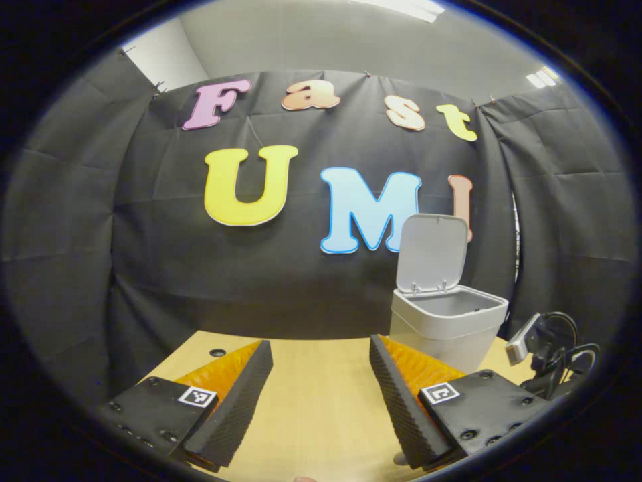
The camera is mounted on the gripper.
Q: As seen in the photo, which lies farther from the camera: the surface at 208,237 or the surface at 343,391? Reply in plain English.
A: Looks like the surface at 208,237.
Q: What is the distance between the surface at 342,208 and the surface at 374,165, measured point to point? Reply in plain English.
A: That's roughly 9.3 inches.
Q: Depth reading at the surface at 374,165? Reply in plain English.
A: Maybe 28.8 inches.
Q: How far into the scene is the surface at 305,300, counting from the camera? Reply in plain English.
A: 27.7 inches from the camera.
